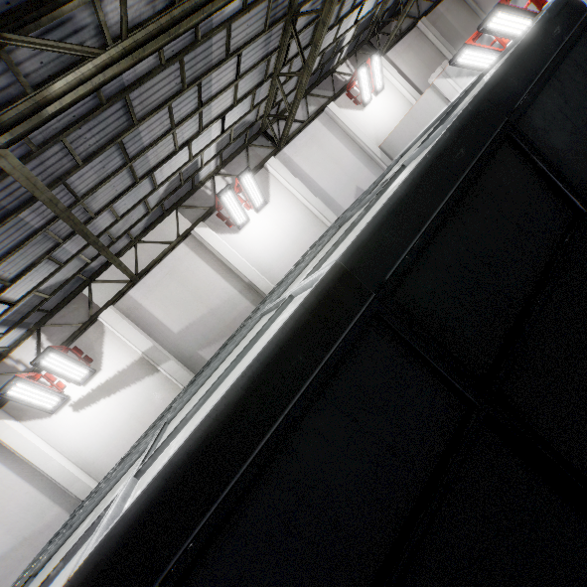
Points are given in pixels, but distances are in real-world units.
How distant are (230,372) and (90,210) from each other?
7413 mm

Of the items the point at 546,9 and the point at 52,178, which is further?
the point at 52,178

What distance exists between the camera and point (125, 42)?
4119 millimetres

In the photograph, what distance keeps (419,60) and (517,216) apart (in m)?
17.9

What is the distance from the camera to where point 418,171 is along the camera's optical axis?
88.8 inches

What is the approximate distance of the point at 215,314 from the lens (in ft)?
37.0

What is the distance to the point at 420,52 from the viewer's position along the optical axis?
626 inches

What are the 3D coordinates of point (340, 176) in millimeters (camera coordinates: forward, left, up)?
(13513, -2010, 4998)

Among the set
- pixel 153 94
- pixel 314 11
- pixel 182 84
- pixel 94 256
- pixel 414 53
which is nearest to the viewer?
pixel 153 94

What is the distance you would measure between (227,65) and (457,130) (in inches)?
305

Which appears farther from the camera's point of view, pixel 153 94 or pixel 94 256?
pixel 94 256

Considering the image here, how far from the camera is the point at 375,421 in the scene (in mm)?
1926

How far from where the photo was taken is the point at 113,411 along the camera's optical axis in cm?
1004

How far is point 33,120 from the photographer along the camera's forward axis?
373 cm

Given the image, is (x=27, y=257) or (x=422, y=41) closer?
(x=27, y=257)

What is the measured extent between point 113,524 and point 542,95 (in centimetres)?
442

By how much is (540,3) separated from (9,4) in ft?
35.4

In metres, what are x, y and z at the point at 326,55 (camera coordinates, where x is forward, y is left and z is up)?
(12.73, -1.33, 9.59)

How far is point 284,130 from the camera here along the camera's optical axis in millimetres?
11948

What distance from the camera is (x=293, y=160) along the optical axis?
13068mm

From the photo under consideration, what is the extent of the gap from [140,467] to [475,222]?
314 centimetres

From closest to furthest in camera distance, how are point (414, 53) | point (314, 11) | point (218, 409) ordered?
point (218, 409), point (314, 11), point (414, 53)

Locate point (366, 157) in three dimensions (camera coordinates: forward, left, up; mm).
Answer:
(14010, -3235, 6031)
